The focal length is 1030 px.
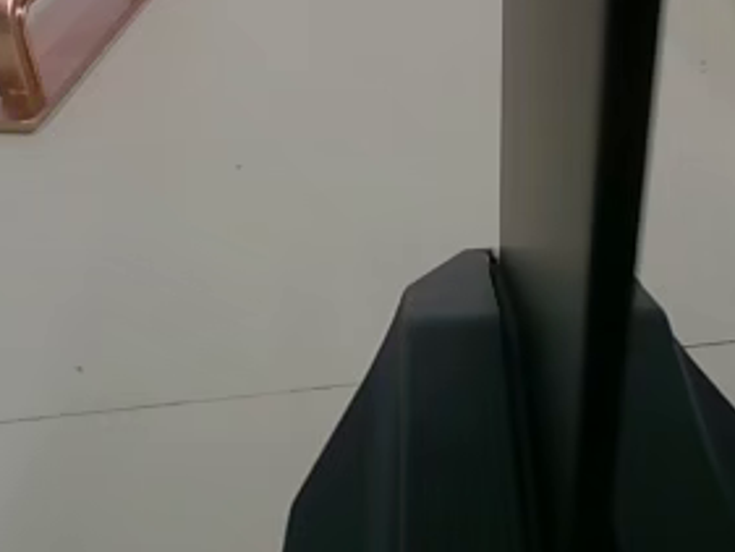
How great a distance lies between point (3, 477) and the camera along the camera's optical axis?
0.188 m

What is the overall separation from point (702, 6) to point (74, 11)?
7.96 inches

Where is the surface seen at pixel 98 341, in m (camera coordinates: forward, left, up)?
(0.214, 0.056, -0.013)

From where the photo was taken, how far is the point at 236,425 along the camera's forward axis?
7.60 inches

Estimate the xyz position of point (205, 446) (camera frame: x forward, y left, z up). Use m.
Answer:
(0.190, 0.030, -0.031)

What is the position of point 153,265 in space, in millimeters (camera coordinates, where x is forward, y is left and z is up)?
(232, 49, 2)

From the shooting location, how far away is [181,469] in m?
0.186

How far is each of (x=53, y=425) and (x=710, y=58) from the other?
196mm

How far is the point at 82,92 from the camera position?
11.76 inches

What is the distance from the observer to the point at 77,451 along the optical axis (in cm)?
19.1

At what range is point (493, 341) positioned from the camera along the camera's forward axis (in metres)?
0.077

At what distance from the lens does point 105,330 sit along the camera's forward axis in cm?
21.6

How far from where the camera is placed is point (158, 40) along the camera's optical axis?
0.322 metres

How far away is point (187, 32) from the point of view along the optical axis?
32.5 centimetres
